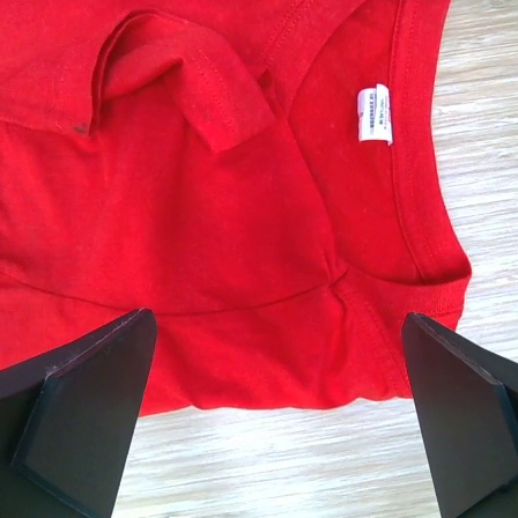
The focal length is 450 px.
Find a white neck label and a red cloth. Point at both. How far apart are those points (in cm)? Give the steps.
White neck label: pixel (372, 101), depth ~ 22.4 cm
Red cloth: pixel (124, 153), depth ~ 23.2 cm
Offset in the image plane ~ 12.8 cm
Depth offset = 23.2 - 22.4 = 0.8 cm
Straight-line distance = sqrt(offset in the image plane**2 + depth offset**2) = sqrt(12.8**2 + 0.8**2) = 12.8 cm
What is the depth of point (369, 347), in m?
0.25
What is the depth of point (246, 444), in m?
0.26
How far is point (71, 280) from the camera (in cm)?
24.1
